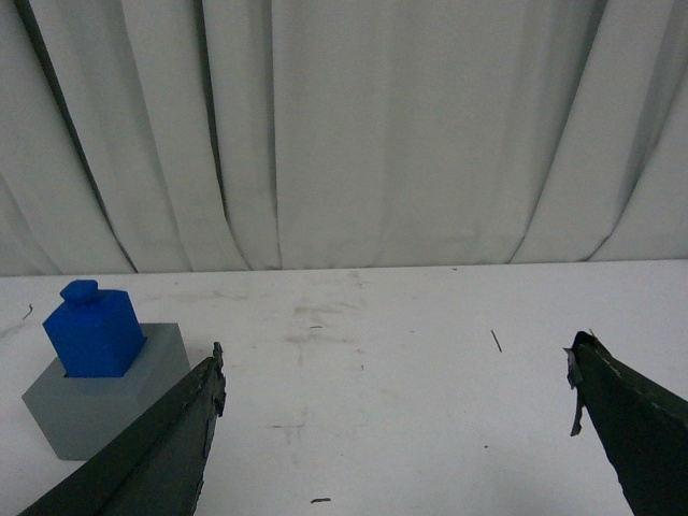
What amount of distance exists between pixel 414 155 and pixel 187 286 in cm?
34.9

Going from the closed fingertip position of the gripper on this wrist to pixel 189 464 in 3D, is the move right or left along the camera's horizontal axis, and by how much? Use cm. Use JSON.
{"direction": "left", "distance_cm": 3.8}

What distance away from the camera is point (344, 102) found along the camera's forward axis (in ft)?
1.54

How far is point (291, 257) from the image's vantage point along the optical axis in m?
0.60

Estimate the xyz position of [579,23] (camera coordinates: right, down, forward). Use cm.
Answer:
(24.5, -25.0, 44.1)

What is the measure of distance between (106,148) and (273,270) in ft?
0.85

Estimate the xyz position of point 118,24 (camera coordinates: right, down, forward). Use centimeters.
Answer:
(-22.8, -24.1, 42.7)

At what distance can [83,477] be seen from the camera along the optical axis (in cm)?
6.5

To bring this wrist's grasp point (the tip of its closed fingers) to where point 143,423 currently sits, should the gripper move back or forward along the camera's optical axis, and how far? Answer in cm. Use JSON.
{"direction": "back", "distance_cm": 2.4}

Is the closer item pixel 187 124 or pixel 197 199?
pixel 187 124

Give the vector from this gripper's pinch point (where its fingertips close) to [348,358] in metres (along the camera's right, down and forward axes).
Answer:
(-0.003, 0.081, 0.365)

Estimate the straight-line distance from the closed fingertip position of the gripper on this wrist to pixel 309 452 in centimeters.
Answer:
30.1

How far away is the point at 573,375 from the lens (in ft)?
0.33

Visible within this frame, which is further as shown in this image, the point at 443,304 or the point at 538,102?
the point at 443,304

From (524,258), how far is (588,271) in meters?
0.09

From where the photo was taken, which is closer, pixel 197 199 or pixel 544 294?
pixel 197 199

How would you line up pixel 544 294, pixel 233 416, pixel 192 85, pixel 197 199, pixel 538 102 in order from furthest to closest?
pixel 544 294
pixel 197 199
pixel 538 102
pixel 192 85
pixel 233 416

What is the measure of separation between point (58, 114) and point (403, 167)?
0.40 m

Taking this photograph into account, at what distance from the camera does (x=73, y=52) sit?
0.43m

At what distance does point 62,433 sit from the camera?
1.118ft

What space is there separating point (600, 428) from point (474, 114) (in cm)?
45.1

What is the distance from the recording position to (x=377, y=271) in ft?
2.02

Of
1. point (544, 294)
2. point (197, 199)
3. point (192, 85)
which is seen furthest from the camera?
point (544, 294)

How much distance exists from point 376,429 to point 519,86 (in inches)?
15.36

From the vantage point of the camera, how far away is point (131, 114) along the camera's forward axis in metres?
0.48

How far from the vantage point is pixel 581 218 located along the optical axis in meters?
0.57

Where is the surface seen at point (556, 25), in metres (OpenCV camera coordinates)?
(0.218, -0.246, 0.437)
